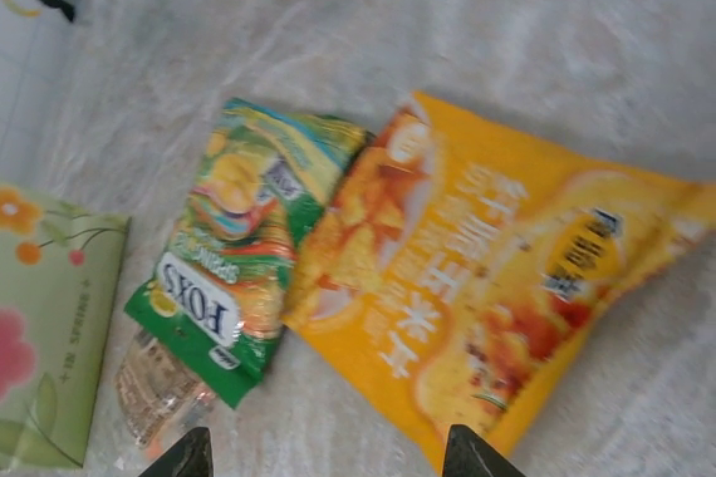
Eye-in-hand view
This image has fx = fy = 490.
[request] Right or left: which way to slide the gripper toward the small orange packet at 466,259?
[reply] right
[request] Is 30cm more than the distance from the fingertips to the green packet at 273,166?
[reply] yes
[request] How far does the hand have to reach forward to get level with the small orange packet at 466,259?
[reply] about 9.8cm
